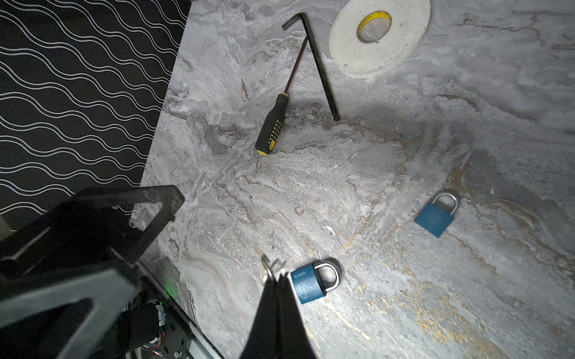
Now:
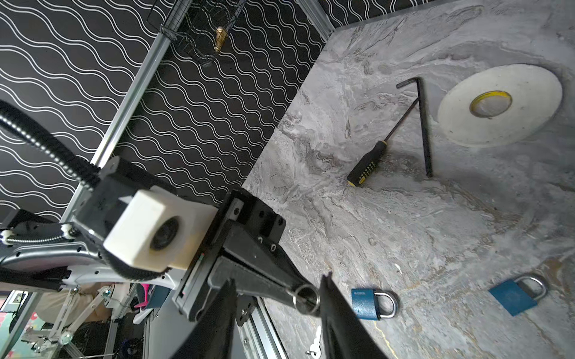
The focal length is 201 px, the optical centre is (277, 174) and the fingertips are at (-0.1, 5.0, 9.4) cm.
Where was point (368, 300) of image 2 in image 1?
[310, 278]
